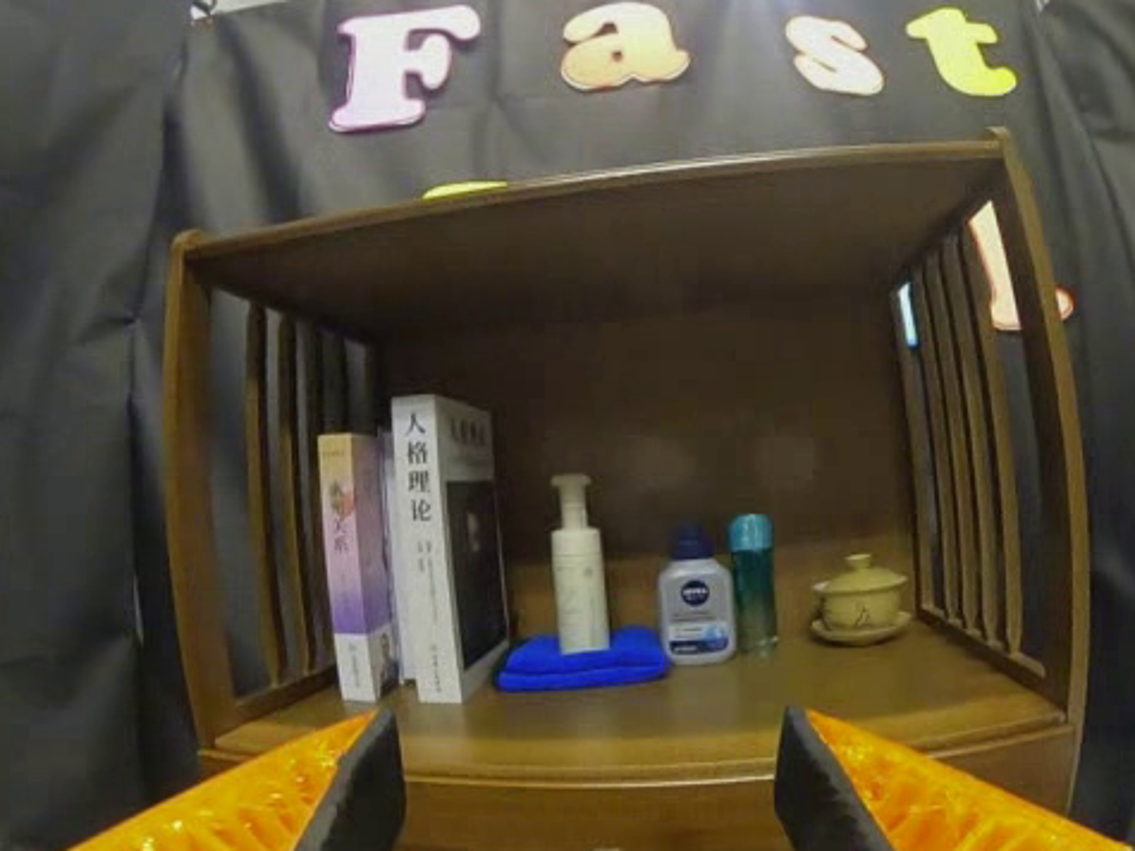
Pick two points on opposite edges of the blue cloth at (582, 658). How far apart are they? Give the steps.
True size: about 12.8 cm
Opposite edges: (503, 666), (662, 651)
Size in pixels = sqrt((662 - 503)^2 + (666 - 651)^2) = 160 px
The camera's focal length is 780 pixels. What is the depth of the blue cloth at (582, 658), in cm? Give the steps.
Distance from the camera = focal length * true size / size in pixels = 780 * 12.8 / 160 = 62.4 cm
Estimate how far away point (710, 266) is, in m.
0.640
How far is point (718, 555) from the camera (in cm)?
75.5
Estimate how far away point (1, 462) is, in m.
0.785
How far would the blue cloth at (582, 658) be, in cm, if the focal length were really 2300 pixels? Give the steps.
Distance from the camera = focal length * true size / size in pixels = 2300 * 12.8 / 160 = 184.0 cm
